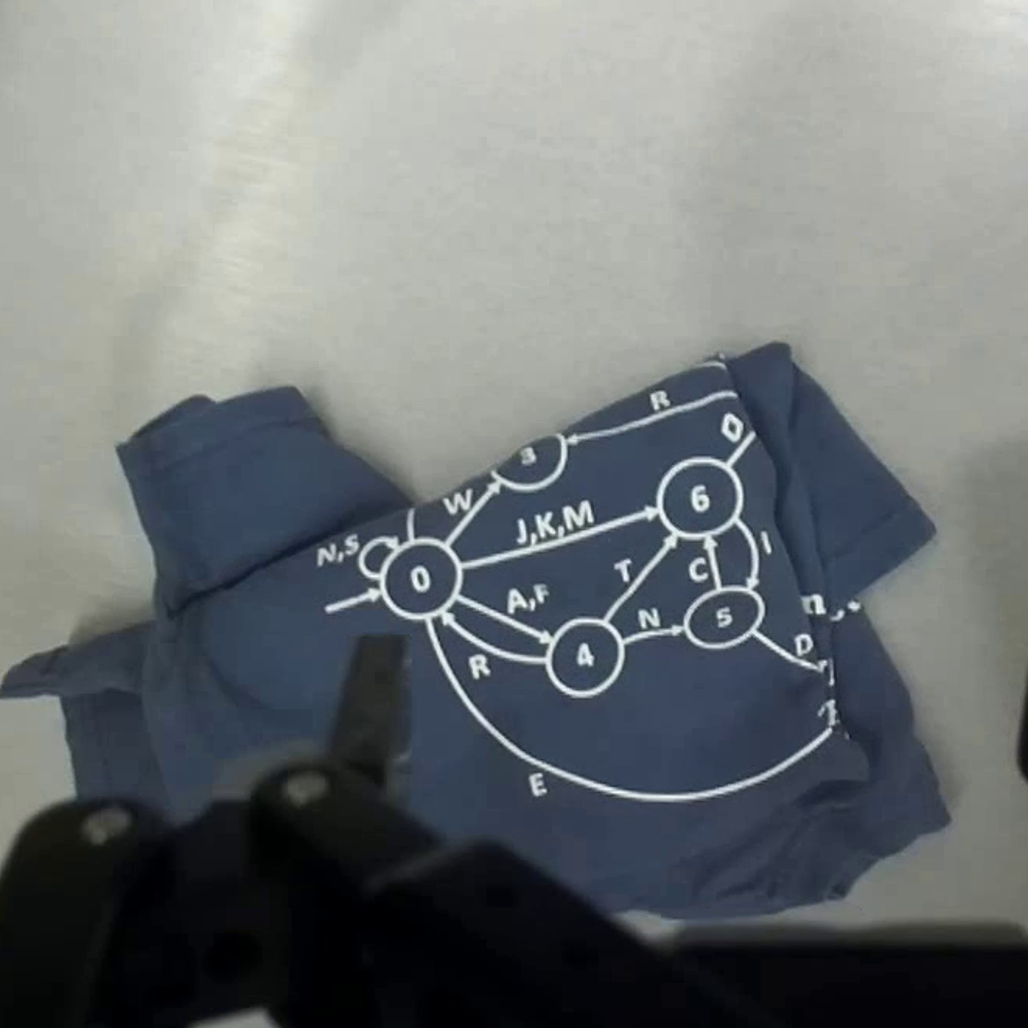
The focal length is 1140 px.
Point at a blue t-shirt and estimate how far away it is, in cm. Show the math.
Position in the image: (663, 734)
Endpoints: (7, 696), (865, 620)
Size in the image = √((865 − 7)² + (696 − 620)²) = 861 px
Real size ≈ 31.3 cm
Distance = focal length × real size ÷ size in the image = 1140 × 31.3 ÷ 861 = 41.4 cm
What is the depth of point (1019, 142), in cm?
39.1
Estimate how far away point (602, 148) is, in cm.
40.6
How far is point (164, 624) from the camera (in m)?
0.392
